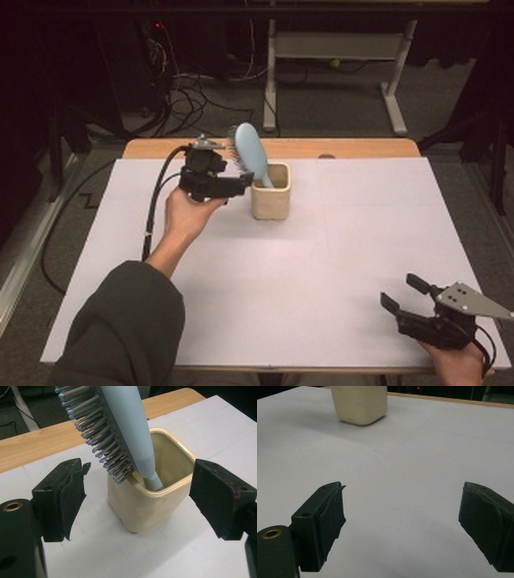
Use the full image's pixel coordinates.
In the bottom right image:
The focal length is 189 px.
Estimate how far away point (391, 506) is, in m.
0.185
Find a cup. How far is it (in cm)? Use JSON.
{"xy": [360, 402], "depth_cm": 30.4}
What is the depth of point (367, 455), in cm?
26.1
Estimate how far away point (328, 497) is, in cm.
8.3
